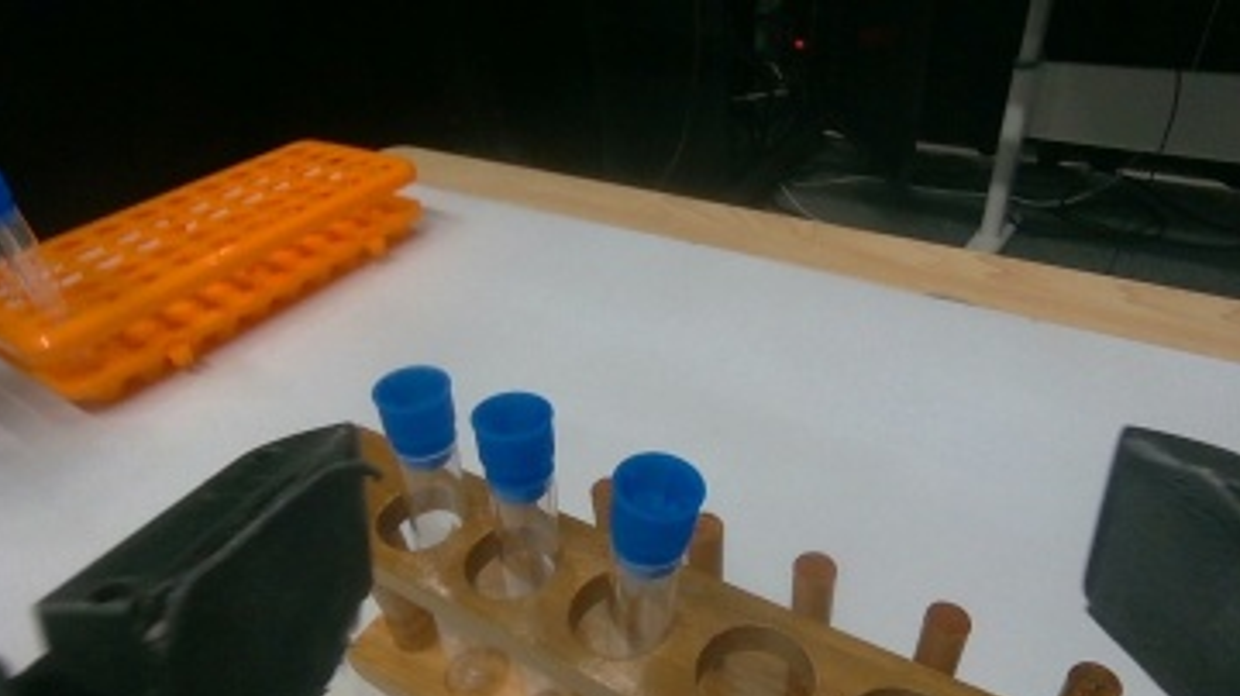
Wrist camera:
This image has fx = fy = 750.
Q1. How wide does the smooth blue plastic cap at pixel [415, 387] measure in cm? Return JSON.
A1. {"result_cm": 1.5}

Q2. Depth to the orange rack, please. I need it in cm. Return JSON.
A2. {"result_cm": 39.0}

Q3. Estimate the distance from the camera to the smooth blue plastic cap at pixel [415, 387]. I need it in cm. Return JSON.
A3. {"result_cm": 16.2}

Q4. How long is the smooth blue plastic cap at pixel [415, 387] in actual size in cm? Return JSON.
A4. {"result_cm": 2.1}

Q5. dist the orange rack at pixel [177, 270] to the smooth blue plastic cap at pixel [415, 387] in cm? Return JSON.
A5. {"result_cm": 30.9}

